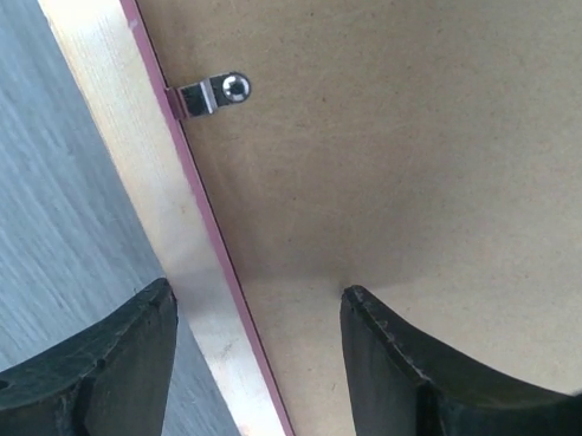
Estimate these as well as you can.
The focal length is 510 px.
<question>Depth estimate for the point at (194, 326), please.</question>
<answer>Around 156 mm.</answer>
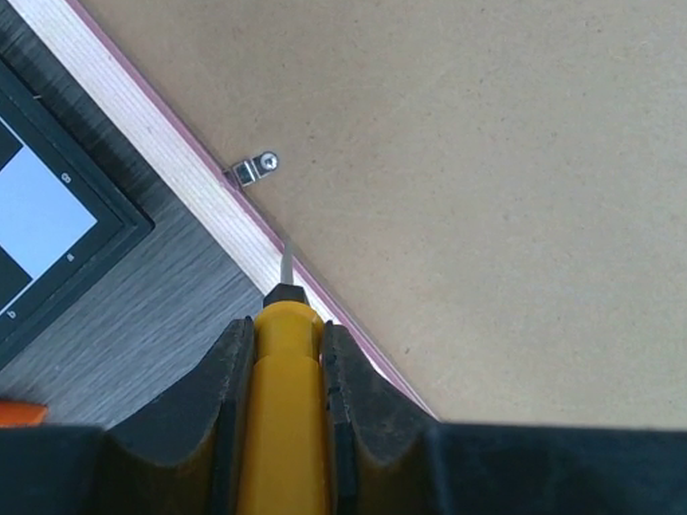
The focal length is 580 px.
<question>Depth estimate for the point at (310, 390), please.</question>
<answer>Around 96 mm.</answer>
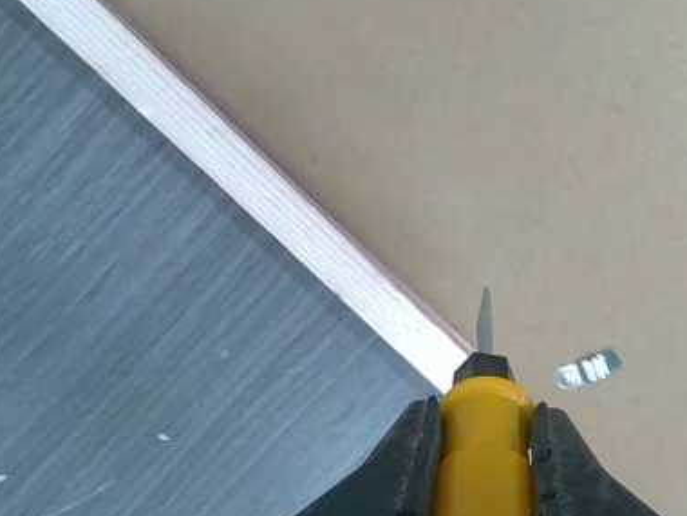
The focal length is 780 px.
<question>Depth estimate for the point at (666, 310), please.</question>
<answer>Around 257 mm.</answer>
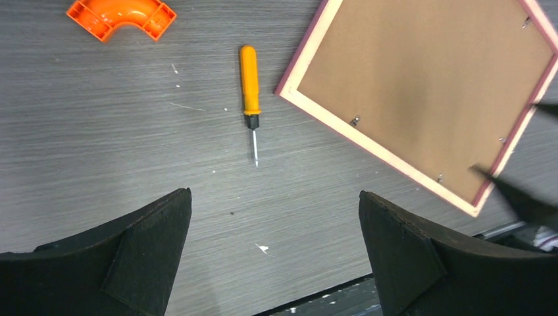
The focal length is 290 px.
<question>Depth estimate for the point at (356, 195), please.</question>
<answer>Around 419 mm.</answer>
